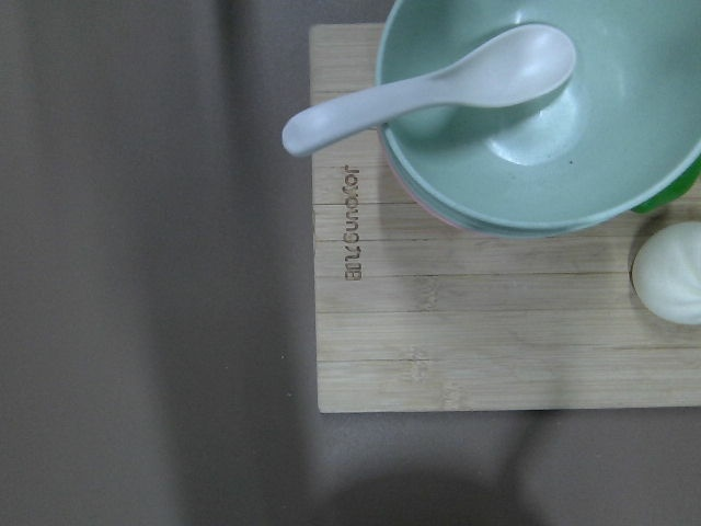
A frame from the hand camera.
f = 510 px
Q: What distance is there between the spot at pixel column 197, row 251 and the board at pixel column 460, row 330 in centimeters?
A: approx. 17.5 cm
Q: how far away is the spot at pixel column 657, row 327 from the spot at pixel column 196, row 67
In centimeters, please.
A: approx. 33.2 cm
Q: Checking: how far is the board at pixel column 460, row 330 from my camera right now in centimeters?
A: approx. 31.8 cm
